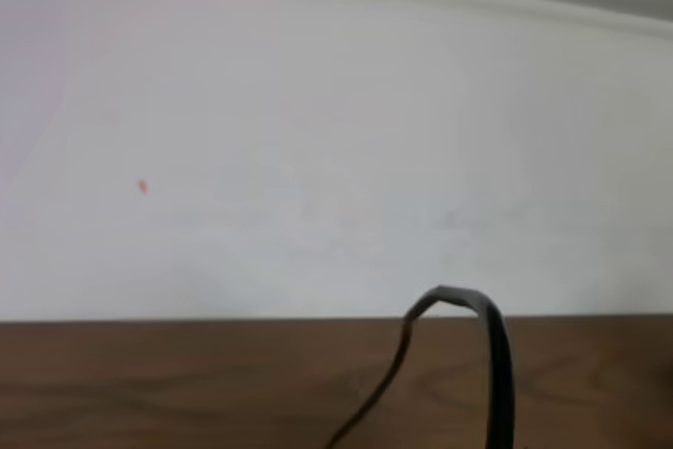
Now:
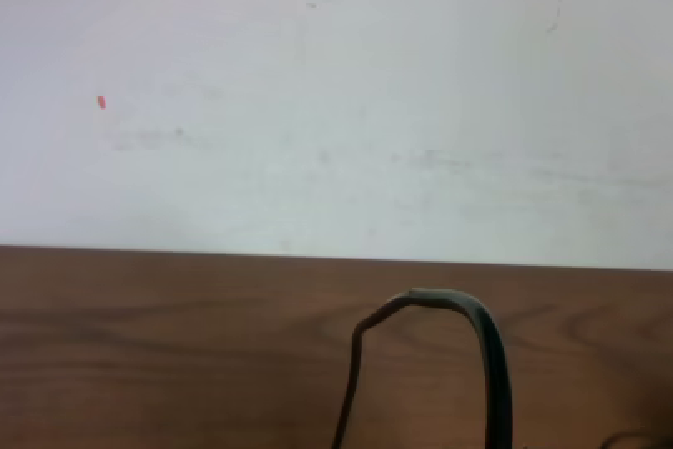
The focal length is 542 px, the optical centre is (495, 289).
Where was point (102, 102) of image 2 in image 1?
[140, 184]
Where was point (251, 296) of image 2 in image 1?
[280, 360]
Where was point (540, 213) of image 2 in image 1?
[558, 264]
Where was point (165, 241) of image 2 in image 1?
[197, 310]
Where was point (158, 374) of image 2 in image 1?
[192, 442]
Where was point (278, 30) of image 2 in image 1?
[302, 110]
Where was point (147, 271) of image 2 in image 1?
[180, 340]
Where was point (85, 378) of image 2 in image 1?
out of view
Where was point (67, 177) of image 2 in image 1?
[107, 254]
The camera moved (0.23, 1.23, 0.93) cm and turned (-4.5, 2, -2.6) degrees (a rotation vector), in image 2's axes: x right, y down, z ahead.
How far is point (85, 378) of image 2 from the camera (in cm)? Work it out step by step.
Same point in image 1: out of view, so can't triangulate
Depth ≈ 45.6 cm
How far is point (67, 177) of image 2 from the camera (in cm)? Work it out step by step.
Same point in image 1: (107, 254)
Lens distortion: too large to triangulate
Depth ≈ 48.6 cm
